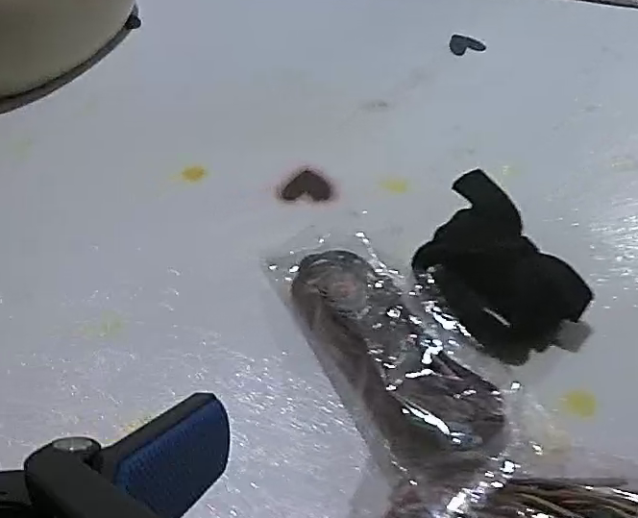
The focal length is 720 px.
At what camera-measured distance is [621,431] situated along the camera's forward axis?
279mm

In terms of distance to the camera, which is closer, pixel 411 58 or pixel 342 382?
pixel 342 382

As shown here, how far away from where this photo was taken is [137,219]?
0.356 m

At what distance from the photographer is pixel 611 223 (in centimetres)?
37.0

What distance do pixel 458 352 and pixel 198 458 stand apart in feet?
0.654

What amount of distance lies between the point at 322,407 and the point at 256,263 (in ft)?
0.275

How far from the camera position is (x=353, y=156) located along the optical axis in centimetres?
39.9

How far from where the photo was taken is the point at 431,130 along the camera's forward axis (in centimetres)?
42.1

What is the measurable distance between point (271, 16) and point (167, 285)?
0.264m

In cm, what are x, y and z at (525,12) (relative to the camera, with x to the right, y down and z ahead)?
(16.2, -20.1, 53.9)

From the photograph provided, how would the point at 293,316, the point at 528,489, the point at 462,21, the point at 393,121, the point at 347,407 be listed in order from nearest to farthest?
the point at 528,489 → the point at 347,407 → the point at 293,316 → the point at 393,121 → the point at 462,21

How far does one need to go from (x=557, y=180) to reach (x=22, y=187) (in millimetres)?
301

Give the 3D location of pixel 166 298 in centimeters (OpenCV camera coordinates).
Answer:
(-7.0, 1.8, 32.3)

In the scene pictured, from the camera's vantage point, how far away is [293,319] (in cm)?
31.8

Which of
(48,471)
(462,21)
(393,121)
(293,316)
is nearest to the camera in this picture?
(48,471)

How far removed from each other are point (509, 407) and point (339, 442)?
0.234 ft

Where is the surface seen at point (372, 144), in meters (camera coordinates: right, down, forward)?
(0.030, -0.065, 0.407)

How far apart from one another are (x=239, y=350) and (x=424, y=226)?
118 mm

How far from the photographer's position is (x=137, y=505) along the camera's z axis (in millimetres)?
84

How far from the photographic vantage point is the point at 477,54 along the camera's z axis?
486 millimetres

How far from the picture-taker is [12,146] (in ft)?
1.290

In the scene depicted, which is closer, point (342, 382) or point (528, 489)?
point (528, 489)

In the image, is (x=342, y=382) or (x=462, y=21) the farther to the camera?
(x=462, y=21)
